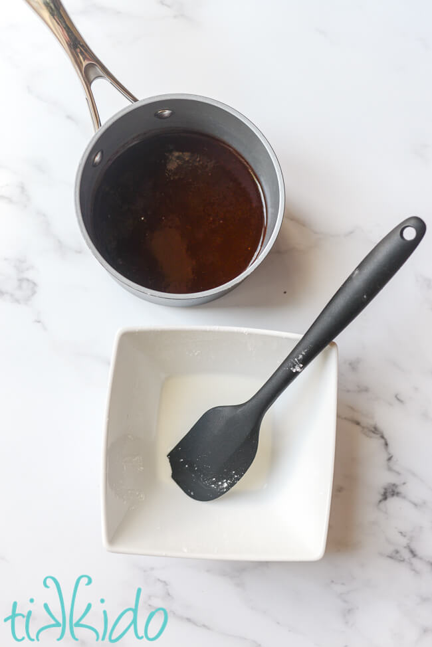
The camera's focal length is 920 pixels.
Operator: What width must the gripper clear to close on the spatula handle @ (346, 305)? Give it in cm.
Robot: 2.1 cm.
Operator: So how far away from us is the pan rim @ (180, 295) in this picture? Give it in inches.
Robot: 26.7 in.
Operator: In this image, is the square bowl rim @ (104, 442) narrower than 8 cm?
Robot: No.
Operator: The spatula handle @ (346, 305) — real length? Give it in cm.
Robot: 17.5 cm.
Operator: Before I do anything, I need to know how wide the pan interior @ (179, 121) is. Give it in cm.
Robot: 15.3 cm.
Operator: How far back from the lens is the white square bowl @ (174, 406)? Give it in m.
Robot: 0.755 m.
